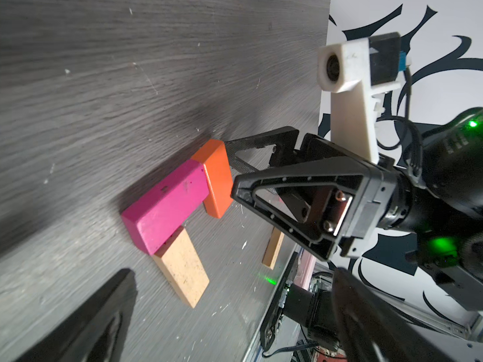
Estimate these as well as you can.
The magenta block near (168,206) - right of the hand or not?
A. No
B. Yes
A
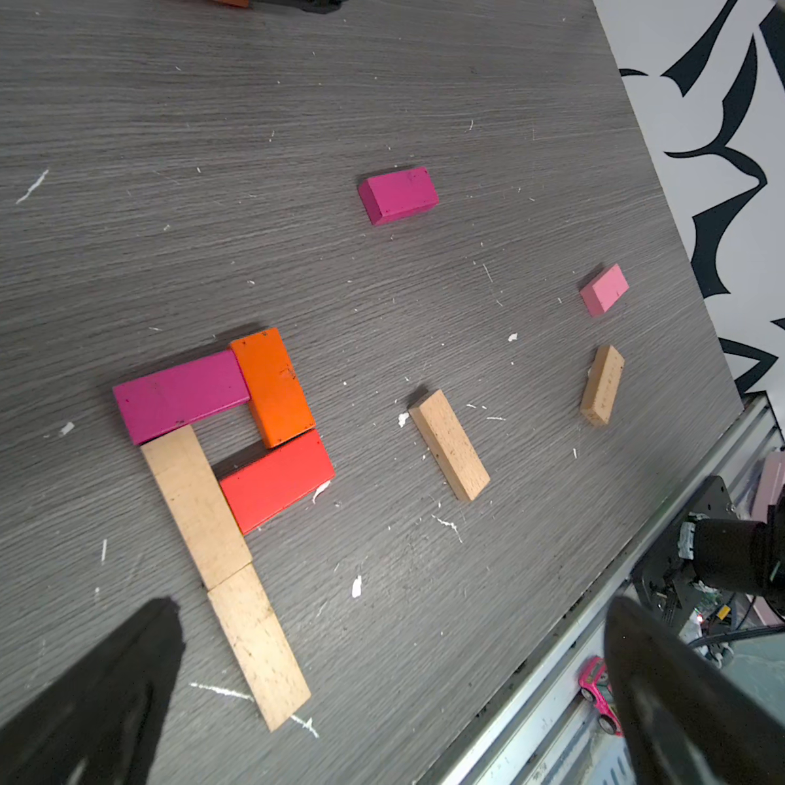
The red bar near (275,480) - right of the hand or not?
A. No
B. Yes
A
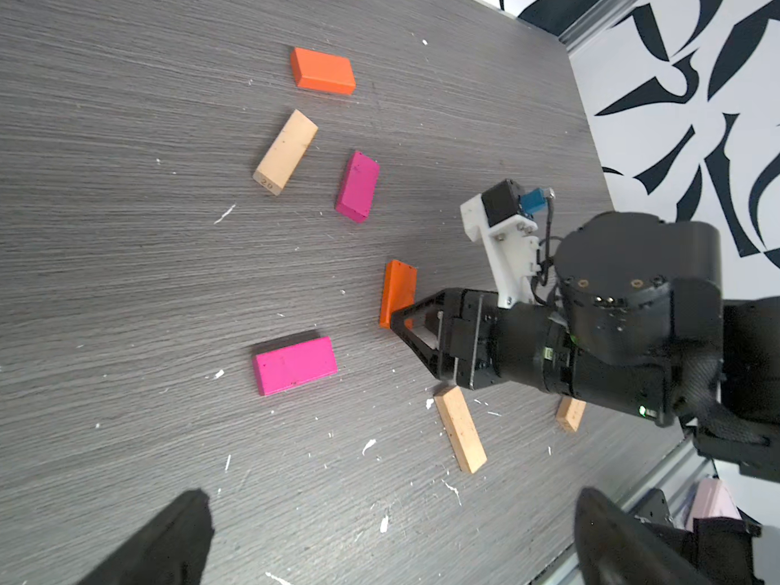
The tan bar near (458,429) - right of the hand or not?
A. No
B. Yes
B
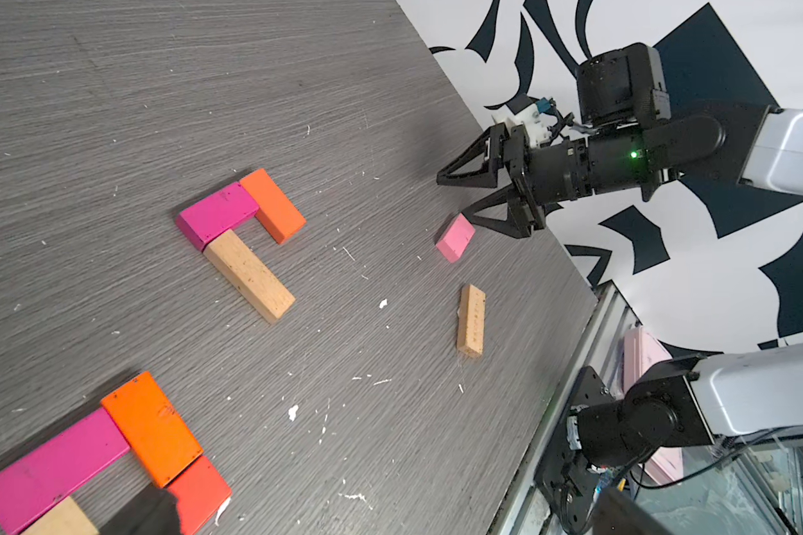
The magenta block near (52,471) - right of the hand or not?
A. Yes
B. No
B
